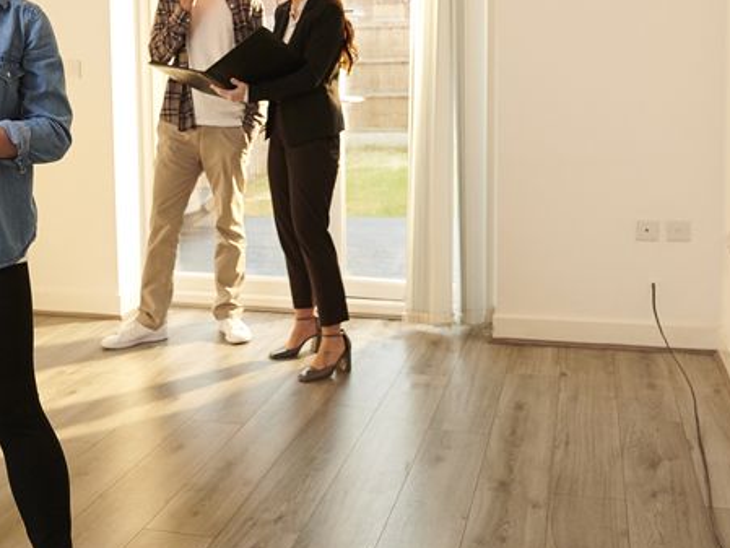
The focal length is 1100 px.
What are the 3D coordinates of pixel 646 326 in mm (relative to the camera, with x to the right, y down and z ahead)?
(1115, 206, 4320)

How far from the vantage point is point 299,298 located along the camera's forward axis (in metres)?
4.16

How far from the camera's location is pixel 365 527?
2530 mm

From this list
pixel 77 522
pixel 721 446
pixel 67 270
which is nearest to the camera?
pixel 77 522

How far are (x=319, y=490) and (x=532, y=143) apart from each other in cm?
208

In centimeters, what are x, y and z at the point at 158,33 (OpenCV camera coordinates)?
(-77, -90, 414)

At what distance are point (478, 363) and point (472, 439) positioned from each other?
3.04ft

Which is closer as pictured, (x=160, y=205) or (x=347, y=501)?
(x=347, y=501)

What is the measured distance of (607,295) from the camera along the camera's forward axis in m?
4.37

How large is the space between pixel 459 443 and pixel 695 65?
1913 mm

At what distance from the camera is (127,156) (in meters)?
5.03

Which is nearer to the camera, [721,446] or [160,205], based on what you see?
[721,446]

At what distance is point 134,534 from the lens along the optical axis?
8.27 feet

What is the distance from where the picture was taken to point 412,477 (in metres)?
2.86

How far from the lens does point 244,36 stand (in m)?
4.16

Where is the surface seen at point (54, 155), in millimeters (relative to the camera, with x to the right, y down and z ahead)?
(-541, -207, 1939)

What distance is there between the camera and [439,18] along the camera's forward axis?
14.9 ft

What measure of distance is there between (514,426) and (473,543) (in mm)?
904

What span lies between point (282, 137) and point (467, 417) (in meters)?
1.15

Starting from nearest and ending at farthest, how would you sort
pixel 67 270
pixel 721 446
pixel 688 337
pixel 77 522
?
1. pixel 77 522
2. pixel 721 446
3. pixel 688 337
4. pixel 67 270

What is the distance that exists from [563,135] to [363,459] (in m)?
1.87

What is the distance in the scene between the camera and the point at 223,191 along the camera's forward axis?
429cm

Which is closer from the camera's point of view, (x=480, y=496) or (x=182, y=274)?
(x=480, y=496)
